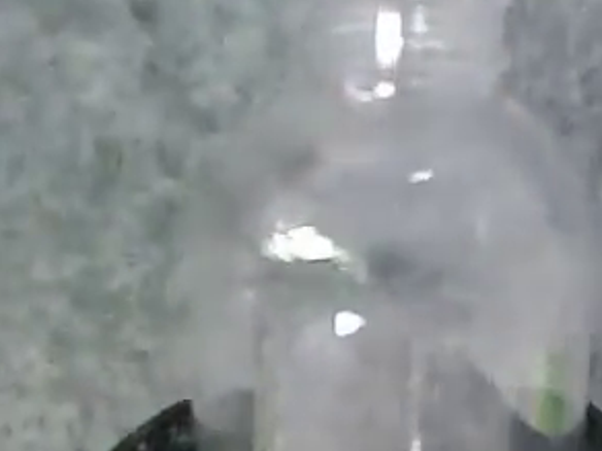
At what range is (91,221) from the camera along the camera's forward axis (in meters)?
0.141

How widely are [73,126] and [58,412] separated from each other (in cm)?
4.4

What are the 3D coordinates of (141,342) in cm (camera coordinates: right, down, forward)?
(-2.4, 1.8, 14.5)

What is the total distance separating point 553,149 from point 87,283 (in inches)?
2.86

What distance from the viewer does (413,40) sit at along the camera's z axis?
12.3 centimetres

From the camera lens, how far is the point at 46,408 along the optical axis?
0.147 meters

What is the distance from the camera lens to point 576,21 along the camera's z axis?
0.447 feet

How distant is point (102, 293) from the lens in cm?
14.3

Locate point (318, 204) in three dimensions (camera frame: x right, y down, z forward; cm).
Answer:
(0.2, -0.3, 12.8)

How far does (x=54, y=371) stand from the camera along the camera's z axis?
0.146 metres

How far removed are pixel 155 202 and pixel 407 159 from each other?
3.9 centimetres

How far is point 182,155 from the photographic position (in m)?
0.140

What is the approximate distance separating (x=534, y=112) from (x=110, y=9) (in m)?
0.062

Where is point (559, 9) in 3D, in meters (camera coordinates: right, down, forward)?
(0.038, -0.032, 0.136)

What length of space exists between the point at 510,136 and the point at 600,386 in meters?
0.047

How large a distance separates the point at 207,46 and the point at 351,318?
0.044 m

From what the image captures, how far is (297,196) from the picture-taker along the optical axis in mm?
128

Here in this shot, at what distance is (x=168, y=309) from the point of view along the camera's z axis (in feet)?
0.467
